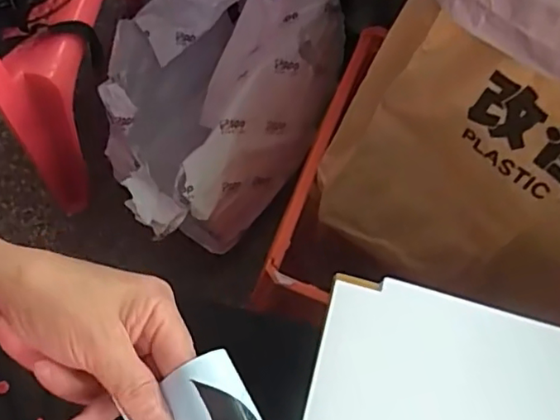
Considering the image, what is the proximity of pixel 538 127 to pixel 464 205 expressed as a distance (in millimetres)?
121

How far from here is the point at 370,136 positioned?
664 millimetres

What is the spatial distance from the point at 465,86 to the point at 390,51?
9.3cm

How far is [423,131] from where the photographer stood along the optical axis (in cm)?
62.1

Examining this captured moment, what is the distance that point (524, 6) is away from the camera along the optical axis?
467 mm

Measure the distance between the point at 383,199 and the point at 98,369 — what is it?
1.556ft

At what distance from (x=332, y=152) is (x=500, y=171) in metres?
0.199

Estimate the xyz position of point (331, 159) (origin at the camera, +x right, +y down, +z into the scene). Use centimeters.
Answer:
(5.7, -5.7, 71.3)

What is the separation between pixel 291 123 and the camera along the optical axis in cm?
94.5

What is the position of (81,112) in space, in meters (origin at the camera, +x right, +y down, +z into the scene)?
(-0.370, -0.177, 1.053)

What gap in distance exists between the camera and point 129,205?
0.812 meters

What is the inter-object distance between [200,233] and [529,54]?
534mm

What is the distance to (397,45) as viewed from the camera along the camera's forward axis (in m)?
0.604

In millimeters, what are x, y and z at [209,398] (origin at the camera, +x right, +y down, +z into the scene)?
(-34, 91, 270)

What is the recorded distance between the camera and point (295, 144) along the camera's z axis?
97.0 centimetres

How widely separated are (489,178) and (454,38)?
13.6 cm

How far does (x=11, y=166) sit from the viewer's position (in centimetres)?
103.1

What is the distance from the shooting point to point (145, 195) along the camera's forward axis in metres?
0.833
